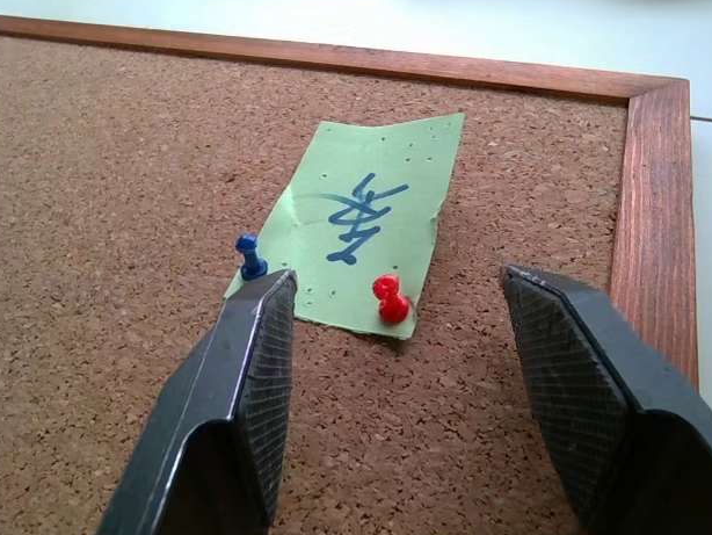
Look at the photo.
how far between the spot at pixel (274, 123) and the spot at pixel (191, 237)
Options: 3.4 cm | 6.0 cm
6.0 cm
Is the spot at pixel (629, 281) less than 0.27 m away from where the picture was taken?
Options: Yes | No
Yes
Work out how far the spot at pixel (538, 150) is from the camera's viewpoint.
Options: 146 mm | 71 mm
146 mm
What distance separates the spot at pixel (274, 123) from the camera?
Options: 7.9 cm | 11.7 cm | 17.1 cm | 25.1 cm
17.1 cm
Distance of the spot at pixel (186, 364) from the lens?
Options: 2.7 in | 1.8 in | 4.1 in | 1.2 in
2.7 in
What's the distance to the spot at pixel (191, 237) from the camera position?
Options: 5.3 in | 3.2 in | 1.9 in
5.3 in
